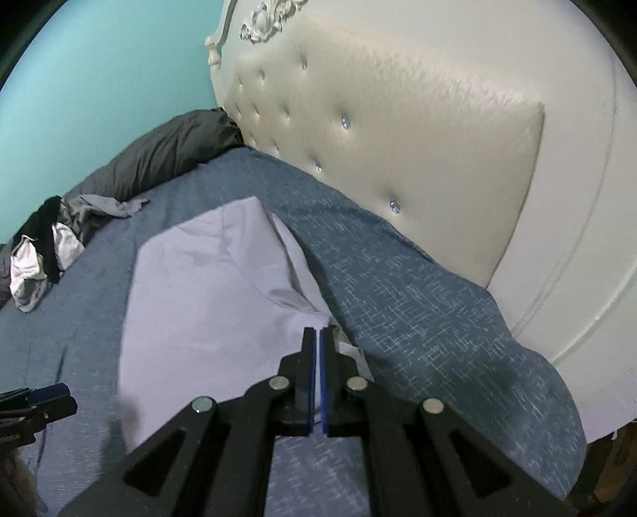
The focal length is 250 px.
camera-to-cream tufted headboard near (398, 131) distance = 9 inches
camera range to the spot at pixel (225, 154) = 29 inches
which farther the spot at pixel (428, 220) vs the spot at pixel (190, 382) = the spot at pixel (428, 220)
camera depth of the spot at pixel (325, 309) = 8 inches
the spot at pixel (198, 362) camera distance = 7 inches
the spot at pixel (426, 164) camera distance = 9 inches
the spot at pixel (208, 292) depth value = 9 inches
